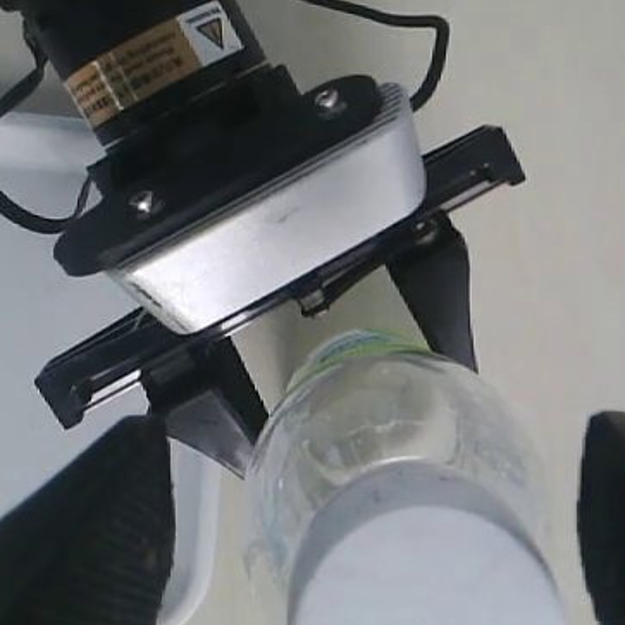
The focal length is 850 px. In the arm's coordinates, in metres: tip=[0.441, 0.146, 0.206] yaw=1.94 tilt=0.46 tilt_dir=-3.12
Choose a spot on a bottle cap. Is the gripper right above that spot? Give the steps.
Bottle cap: pixel (424, 603)
Spot straight below the gripper: (376, 473)
Offset right in the image ≈ 0.006 m
Offset up in the image ≈ -0.016 m
Image right, in the arm's axes = (cos(yaw), sin(yaw)) = (cos(1.94), sin(1.94)) = (-0.361, 0.933)
Image up, in the arm's axes = (-sin(yaw), cos(yaw)) = (-0.933, -0.361)
Move = offset right × image right + offset up × image up = 0.006 × (-0.361, 0.933) + (-0.016) × (-0.933, -0.361) = (0.013, 0.011) m
Goal = tip + move = (0.441, 0.146) + (0.013, 0.011) = (0.454, 0.157) m
Distance to move = √(0.013² + 0.011²) = 0.017 m
Lined up (within 0.02 m)? 0.017 < 0.02, so yes
